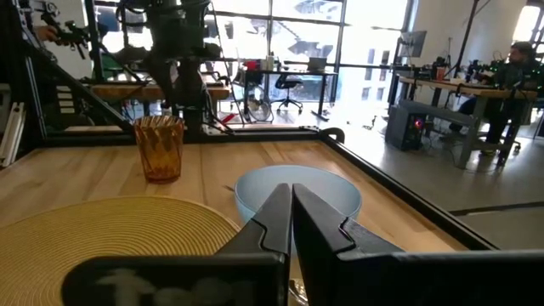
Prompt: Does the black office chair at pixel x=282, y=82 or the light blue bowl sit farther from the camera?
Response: The black office chair.

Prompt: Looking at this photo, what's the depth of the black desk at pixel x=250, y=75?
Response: 3.815 metres.

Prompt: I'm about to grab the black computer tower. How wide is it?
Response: 0.397 metres.

